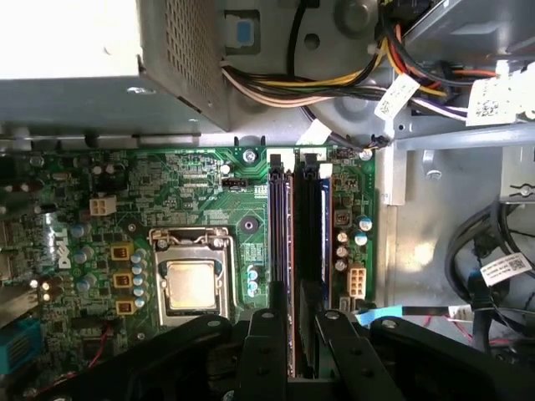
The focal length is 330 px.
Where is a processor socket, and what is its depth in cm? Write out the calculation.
Position in the image: (190, 291)
Edges: (167, 285), (215, 285)
Span in the image = 215 - 167 = 48 px
True span ≈ 3.1 cm
Depth = focal length · true span / span in the image = 330 · 3.1 / 48 = 21.3 cm
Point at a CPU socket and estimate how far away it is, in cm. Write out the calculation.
Position in the image: (194, 256)
Edges: (155, 278), (233, 268)
Span in the image = √((233 - 155)² + (278 - 268)²) = 79 px
True span ≈ 5.0 cm
Depth = focal length · true span / span in the image = 330 · 5.0 / 79 = 20.9 cm
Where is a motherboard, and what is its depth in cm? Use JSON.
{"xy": [132, 242], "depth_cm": 21.2}
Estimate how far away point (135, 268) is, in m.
0.206
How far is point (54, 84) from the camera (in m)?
0.067
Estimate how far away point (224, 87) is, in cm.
19.2
